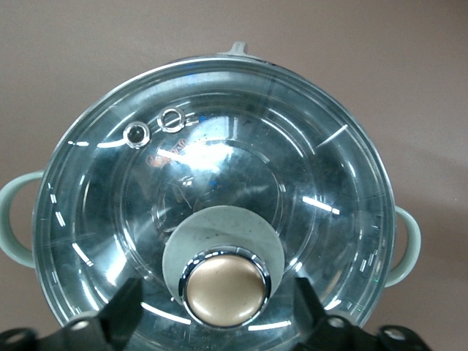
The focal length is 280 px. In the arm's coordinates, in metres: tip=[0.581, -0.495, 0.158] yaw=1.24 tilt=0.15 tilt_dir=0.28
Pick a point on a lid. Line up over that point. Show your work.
Lid: pixel (101, 190)
Spot straight below the gripper: (218, 285)
Gap right in the picture ≈ -0.078 m
Gap up in the picture ≈ 0.048 m
Picture right, in the arm's axes = (cos(yaw), sin(yaw)) = (cos(1.24), sin(1.24)) = (0.325, 0.946)
Picture up, in the arm's axes = (-sin(yaw), cos(yaw)) = (-0.946, 0.325)
Move = gap right × picture right + gap up × picture up = -0.078 × (0.325, 0.946) + 0.048 × (-0.946, 0.325) = (-0.071, -0.058) m
Goal = tip + move = (0.581, -0.495) + (-0.071, -0.058) = (0.510, -0.553) m
Distance to move = √((-0.071)² + (-0.058)²) = 0.092 m
Lined up already (within 0.02 m)? 0.092 ≥ 0.02, so no
